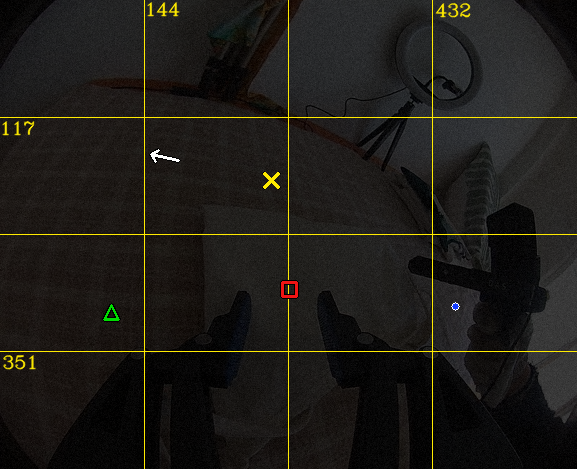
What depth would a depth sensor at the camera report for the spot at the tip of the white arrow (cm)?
18.3
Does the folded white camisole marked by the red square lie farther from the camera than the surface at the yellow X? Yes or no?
No.
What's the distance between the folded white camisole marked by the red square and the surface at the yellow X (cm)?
14.3
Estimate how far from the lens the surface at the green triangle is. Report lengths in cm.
9.8
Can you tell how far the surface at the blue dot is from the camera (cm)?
31.9
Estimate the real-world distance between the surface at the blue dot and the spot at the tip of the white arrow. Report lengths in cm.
53.2
